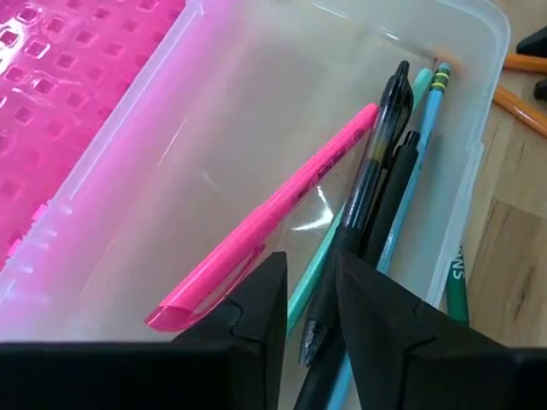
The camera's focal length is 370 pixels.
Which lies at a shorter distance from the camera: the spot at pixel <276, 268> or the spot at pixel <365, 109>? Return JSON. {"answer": "spot at pixel <276, 268>"}
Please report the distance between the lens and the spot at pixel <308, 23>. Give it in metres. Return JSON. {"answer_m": 0.201}
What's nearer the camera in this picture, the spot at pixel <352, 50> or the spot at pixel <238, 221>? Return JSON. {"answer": "spot at pixel <238, 221>"}
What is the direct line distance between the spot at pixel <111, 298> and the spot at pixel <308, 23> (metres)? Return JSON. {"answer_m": 0.169}
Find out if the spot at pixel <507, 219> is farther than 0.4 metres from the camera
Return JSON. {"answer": false}
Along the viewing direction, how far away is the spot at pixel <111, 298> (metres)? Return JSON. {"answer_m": 0.151}
